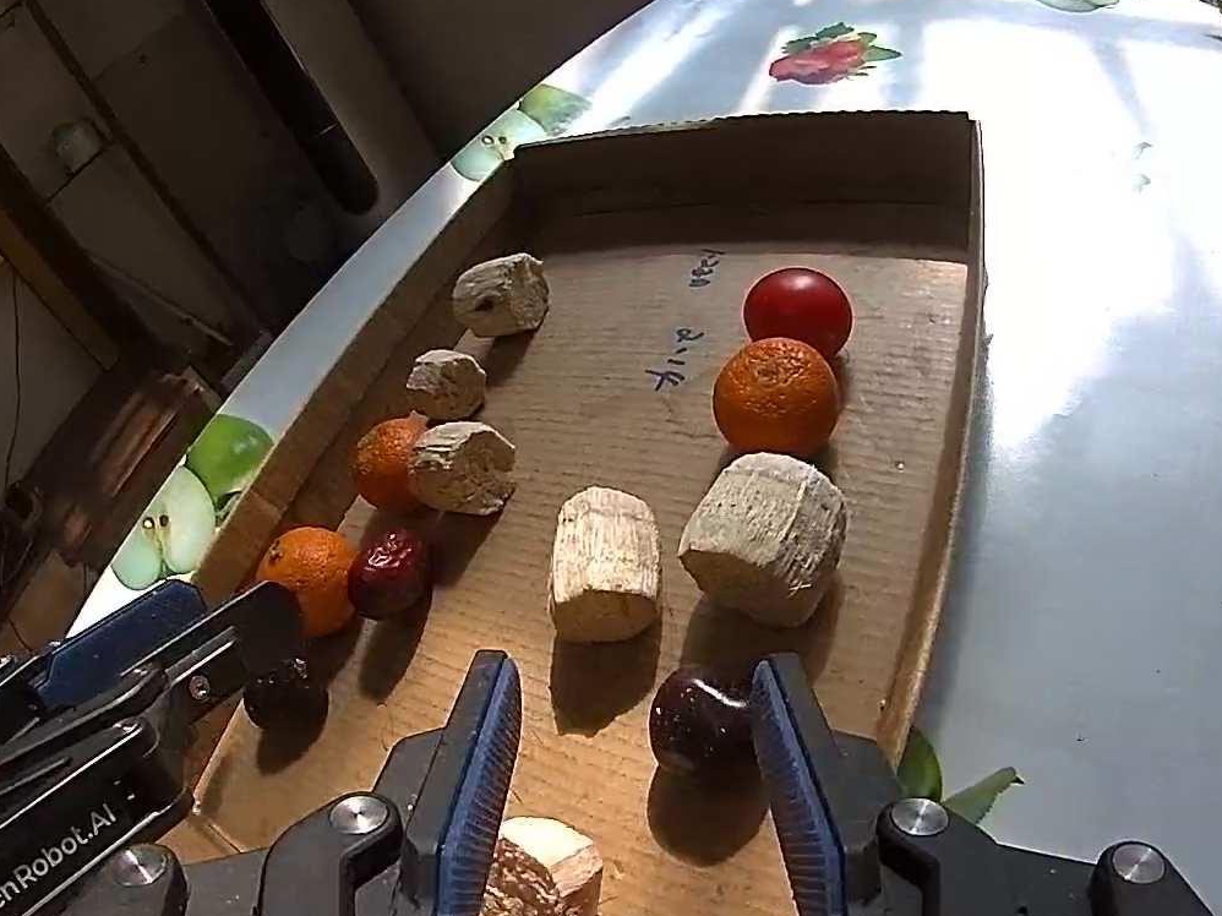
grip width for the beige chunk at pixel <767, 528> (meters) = 0.03
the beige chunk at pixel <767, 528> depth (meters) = 0.15
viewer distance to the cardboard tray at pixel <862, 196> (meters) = 0.25
